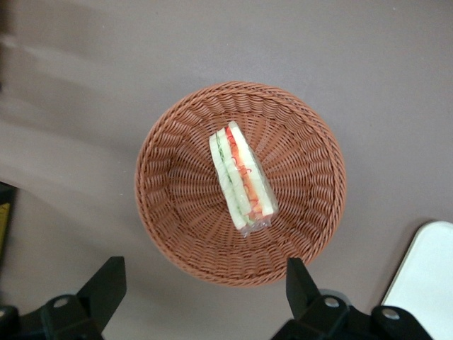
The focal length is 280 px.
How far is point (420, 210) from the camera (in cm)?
42.7
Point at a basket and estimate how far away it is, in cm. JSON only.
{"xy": [163, 212], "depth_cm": 42.1}
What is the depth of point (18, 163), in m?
0.451
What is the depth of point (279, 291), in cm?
46.6
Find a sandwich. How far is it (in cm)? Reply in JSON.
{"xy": [243, 177], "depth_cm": 33.3}
